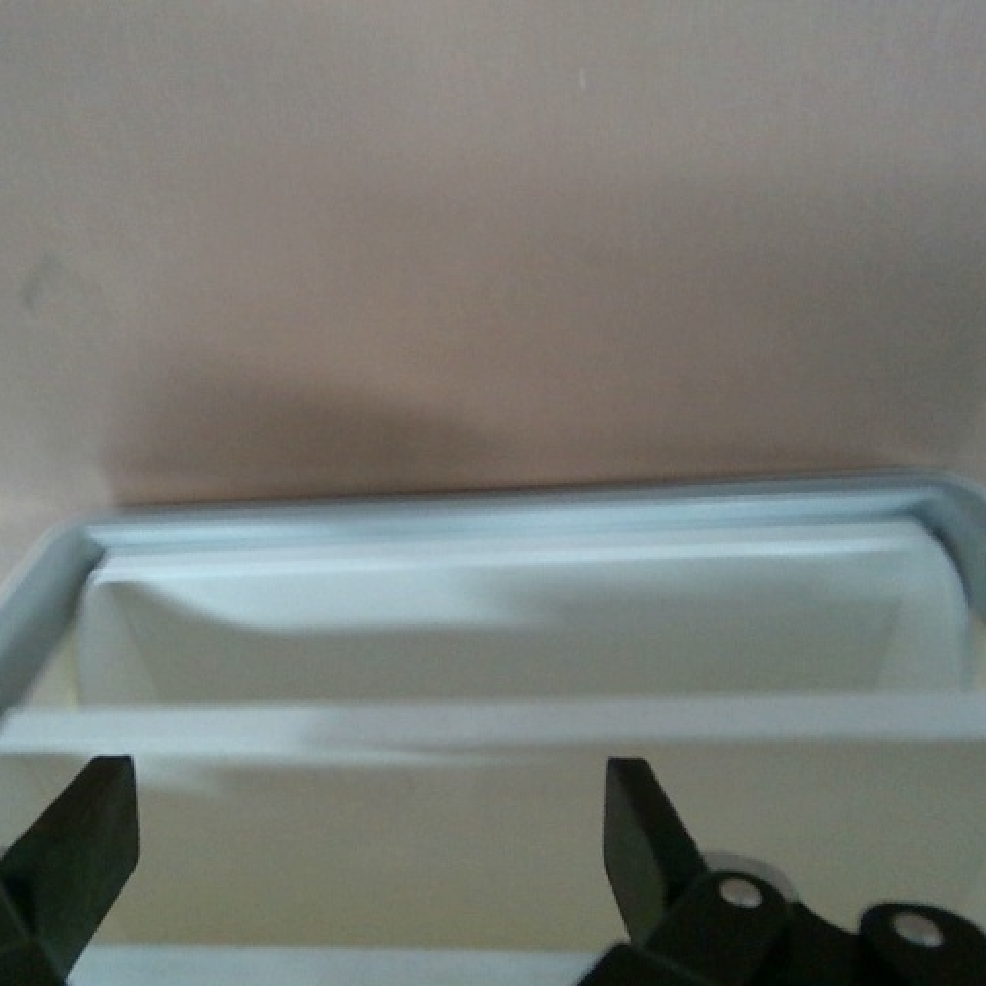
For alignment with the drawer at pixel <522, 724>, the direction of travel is right.
